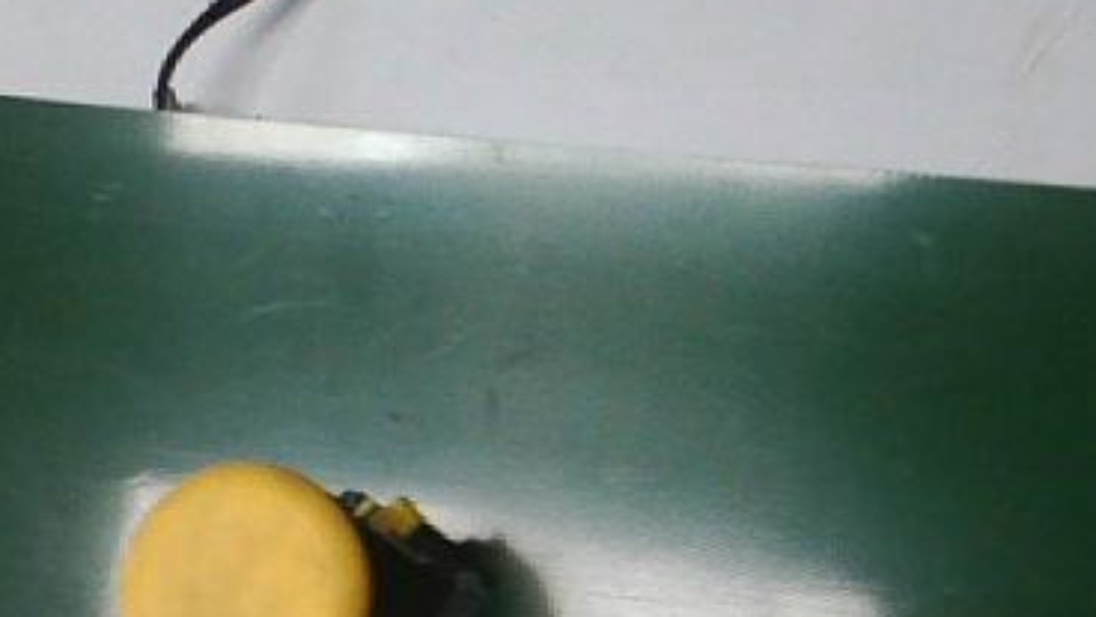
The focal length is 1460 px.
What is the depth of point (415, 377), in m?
0.281
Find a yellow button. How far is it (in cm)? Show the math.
Position in the image: (248, 570)
Edges: (120, 594), (370, 594)
Apparent size = 370 − 120 = 250 px
Actual size ≈ 3.6 cm
Distance = focal length × actual size / apparent size = 1460 × 3.6 / 250 = 21.0 cm
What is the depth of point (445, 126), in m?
0.366
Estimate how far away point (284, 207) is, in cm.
29.3
